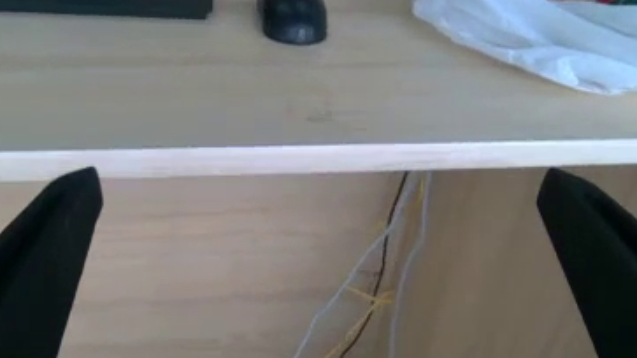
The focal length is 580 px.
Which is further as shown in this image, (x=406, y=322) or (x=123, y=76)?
(x=406, y=322)

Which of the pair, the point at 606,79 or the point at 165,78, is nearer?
the point at 165,78

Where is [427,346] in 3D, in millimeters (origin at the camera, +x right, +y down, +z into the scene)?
(182, 283, 957)

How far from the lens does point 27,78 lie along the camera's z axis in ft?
1.143

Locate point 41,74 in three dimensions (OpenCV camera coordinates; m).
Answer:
(-0.175, -0.065, 0.355)

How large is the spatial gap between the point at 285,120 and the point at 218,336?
84.9cm

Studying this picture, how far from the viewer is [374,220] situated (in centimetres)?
99.5

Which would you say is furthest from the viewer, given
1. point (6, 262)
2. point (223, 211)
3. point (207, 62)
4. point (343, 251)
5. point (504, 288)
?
point (343, 251)

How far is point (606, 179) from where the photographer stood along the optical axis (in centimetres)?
57.6

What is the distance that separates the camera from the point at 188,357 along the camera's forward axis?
1.115 m

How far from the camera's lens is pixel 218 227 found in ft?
3.085

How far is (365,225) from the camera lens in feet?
3.273

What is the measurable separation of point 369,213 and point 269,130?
67.5 cm

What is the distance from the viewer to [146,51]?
1.320 feet

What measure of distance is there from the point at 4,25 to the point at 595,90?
1.413 ft

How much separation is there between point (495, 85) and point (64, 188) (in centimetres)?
35.5

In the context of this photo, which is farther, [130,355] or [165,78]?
[130,355]

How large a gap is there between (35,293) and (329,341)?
1.117 m

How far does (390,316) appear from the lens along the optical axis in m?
1.090

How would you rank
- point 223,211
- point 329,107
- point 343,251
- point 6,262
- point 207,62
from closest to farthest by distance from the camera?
point 6,262 → point 329,107 → point 207,62 → point 223,211 → point 343,251

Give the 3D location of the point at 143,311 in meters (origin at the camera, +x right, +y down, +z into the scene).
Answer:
(-0.320, 0.244, 1.019)

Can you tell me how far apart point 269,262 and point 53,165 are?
2.428 ft

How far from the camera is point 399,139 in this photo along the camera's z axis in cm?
33.1
